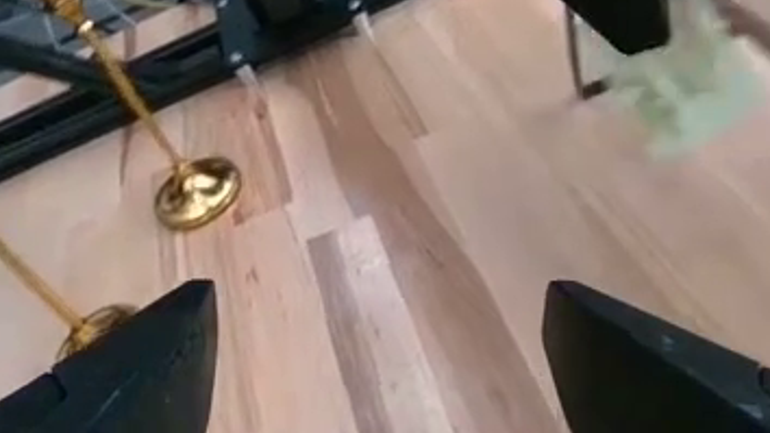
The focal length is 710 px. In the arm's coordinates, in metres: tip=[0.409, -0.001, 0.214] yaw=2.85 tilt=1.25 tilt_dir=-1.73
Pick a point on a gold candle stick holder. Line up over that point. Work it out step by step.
Gold candle stick holder: pixel (199, 192)
Going straight down, the gripper lands: below the picture
Offset right in the picture ≈ -0.186 m
Offset up in the picture ≈ 0.306 m
Picture right, in the arm's axes = (cos(yaw), sin(yaw)) = (cos(2.85), sin(2.85)) = (-0.958, 0.287)
Picture up, in the arm's axes = (-sin(yaw), cos(yaw)) = (-0.287, -0.958)
Move = offset right × picture right + offset up × picture up = -0.186 × (-0.958, 0.287) + 0.306 × (-0.287, -0.958) = (0.090, -0.347) m
New position = tip + move = (0.409, -0.001) + (0.090, -0.347) = (0.499, -0.348) m
Length of the move = √(0.090² + (-0.347)²) = 0.358 m
Lined up before the move (within 0.02 m)? 0.358 ≥ 0.02, so no
